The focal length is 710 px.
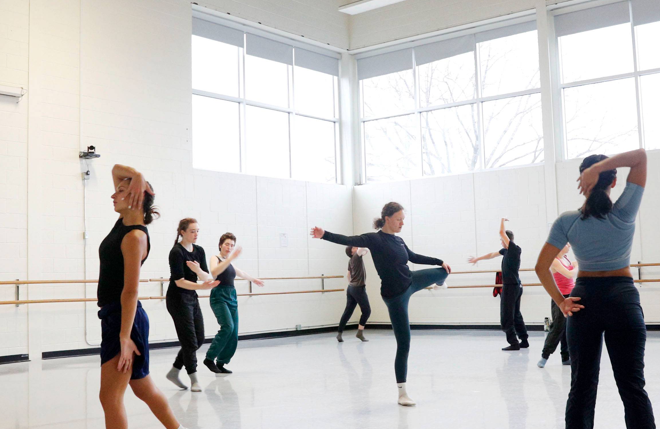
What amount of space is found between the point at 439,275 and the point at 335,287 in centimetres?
841

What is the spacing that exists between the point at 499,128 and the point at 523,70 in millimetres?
1085

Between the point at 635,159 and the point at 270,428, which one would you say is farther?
the point at 270,428

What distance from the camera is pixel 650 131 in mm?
11181

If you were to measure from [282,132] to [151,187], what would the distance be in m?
9.99

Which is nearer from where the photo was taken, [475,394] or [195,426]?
[195,426]

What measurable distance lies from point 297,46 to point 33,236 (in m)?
6.30

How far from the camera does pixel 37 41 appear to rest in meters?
9.77

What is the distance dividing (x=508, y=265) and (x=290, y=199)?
502 centimetres

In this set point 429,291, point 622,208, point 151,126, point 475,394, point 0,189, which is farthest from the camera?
point 429,291

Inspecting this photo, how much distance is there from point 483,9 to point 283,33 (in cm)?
363

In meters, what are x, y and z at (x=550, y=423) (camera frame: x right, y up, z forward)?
(1.38, -1.30, 4.33)

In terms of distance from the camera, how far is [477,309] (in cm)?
1255

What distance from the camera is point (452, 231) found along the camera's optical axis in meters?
12.9

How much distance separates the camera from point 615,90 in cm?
1151

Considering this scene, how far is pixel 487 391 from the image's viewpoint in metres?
5.72

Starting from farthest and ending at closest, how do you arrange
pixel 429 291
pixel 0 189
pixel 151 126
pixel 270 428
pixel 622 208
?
pixel 429 291 > pixel 151 126 > pixel 0 189 > pixel 270 428 > pixel 622 208

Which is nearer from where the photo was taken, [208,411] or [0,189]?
[208,411]

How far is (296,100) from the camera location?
13514mm

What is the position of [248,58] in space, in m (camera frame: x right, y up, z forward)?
(-1.42, 2.74, 12.76)

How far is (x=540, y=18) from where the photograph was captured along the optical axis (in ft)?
39.4

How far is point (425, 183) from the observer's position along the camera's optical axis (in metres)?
13.3

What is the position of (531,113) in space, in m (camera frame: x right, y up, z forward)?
(3.55, 1.77, 12.36)
